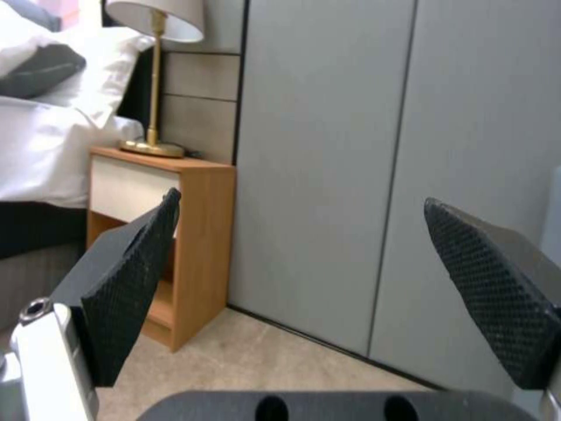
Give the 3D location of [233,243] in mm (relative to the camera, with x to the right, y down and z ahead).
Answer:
(-187, 97, 1118)

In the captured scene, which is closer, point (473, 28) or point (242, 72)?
point (473, 28)

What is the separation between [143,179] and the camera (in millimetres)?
845

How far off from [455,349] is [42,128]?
1330mm

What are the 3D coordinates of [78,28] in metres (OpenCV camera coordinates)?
(-0.837, -0.564, 1.157)

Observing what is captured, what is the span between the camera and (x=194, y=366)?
82.8cm

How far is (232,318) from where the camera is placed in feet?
3.573

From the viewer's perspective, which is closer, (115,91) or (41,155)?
(41,155)

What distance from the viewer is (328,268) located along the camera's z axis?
988 mm

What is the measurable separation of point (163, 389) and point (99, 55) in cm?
89.2

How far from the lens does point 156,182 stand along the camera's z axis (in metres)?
0.827

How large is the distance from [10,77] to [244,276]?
85.6cm

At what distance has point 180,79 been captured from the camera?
1.126 metres

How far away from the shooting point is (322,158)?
95.4cm

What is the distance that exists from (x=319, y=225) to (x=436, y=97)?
45.8cm

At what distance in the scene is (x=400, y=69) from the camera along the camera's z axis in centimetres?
84.1

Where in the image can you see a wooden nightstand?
[202,234]
